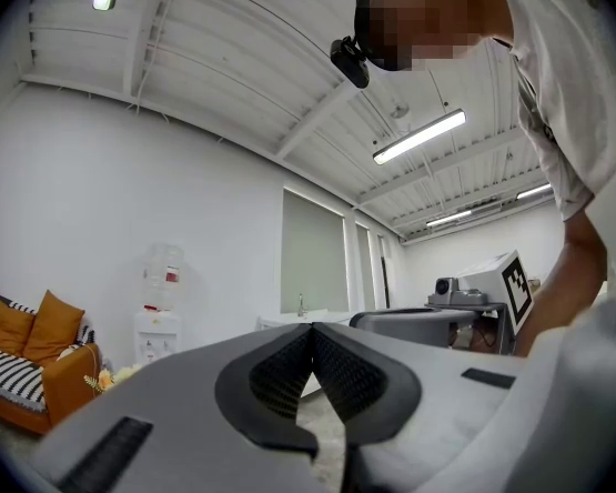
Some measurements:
If I'm looking through this camera, how far away is the point at 299,290 in m? Round it.
=> 2.1 m, roughly.
If I'm looking through this camera, how far away is the point at 326,84 in m? Round it.
=> 1.3 m, roughly.
If I'm looking through this camera, how far away is the point at 319,93 in m? Round it.
=> 1.4 m, roughly.
If I'm looking through this camera, how far away is the point at 271,143 in m? Round it.
=> 1.9 m, roughly.
If I'm looking through this camera, how far away is the point at 334,230 in m? Round it.
=> 3.0 m, roughly.
If I'm looking through this camera, how far away is the point at 314,312 in m? Round it.
=> 2.1 m, roughly.
